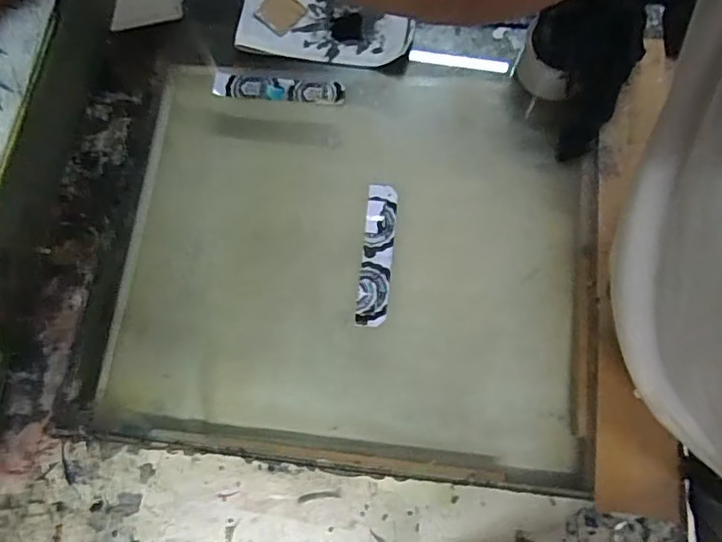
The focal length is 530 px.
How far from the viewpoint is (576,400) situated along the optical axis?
1.756 feet

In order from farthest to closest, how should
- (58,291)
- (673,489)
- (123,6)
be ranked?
1. (123,6)
2. (58,291)
3. (673,489)

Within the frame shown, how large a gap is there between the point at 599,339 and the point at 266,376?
0.348 meters

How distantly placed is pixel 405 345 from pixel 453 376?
2.38 inches

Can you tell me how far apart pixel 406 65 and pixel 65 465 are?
22.63 inches

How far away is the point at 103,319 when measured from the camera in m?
0.567

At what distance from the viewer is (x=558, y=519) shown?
1.612 ft

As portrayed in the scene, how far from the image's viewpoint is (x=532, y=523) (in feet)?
1.614

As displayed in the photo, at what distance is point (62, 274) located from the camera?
572mm

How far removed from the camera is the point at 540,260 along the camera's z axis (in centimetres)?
59.6

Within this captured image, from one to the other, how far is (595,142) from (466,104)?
15.6 cm

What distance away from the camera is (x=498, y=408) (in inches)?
21.95

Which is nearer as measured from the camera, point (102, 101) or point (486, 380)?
point (486, 380)

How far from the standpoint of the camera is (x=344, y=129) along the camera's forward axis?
65.6 cm

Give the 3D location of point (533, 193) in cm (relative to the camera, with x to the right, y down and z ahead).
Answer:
(19.6, -8.8, 60.6)

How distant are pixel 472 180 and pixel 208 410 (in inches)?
15.48

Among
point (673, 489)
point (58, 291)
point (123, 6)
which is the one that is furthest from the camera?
point (123, 6)

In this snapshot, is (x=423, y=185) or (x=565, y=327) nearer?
(x=565, y=327)

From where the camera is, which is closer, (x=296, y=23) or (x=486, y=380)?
(x=486, y=380)

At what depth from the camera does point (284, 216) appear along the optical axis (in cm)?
63.7

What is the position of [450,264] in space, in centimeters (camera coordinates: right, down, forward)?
(10.2, -0.7, 60.4)

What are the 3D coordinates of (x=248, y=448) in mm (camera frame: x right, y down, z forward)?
(-111, 175, 525)

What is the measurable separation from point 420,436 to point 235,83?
18.02 inches
